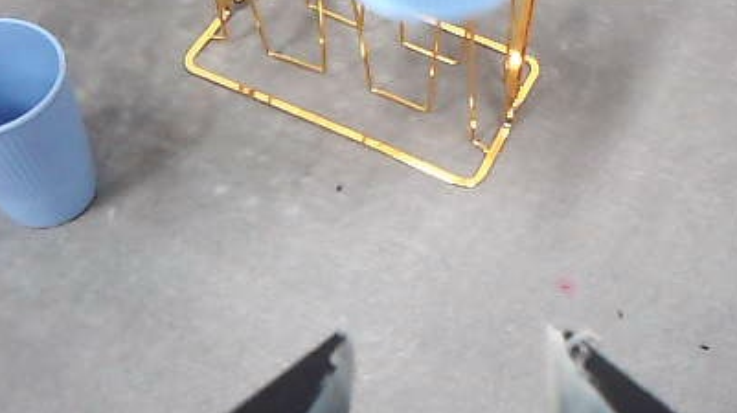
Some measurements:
the rack at [333, 123] forward offset from the fingertips along the gripper's axis:
16.7 inches
the rack at [333, 123] side relative to gripper (left/right):
left
